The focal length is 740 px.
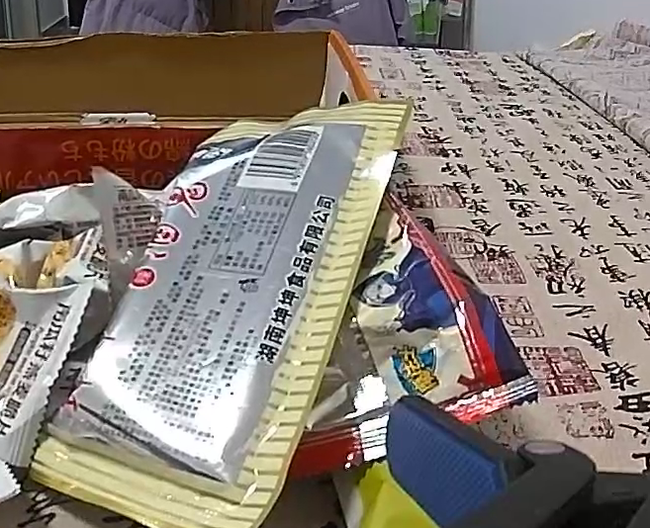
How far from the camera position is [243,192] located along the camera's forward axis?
0.250 meters

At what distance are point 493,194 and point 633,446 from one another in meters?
0.225

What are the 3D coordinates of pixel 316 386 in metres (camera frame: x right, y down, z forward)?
(-0.002, 0.033, 0.196)

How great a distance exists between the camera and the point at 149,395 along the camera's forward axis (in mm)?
200

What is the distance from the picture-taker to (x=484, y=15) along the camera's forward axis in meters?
1.990

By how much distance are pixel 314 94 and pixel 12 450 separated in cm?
39.2

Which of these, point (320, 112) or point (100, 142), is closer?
point (320, 112)

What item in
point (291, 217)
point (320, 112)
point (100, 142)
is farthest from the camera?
point (100, 142)

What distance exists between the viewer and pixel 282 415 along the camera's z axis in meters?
0.192

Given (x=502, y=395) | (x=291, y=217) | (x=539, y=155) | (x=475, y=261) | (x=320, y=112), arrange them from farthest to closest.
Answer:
(x=539, y=155)
(x=475, y=261)
(x=320, y=112)
(x=291, y=217)
(x=502, y=395)

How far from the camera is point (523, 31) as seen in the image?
170.5 centimetres

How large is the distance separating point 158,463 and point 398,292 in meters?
0.084

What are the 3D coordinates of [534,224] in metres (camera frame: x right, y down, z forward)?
(0.122, -0.021, 0.414)

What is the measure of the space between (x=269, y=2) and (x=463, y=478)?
1.292m

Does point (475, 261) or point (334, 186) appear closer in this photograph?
point (334, 186)

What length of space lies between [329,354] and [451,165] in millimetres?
312

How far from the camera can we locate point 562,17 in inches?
57.97

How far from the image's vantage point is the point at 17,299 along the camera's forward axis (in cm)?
22.7

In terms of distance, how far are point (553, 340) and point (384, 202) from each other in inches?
4.61

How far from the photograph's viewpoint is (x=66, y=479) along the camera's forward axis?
198 mm

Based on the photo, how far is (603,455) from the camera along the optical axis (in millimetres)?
245

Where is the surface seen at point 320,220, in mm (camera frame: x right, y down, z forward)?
(-2, -14, 237)
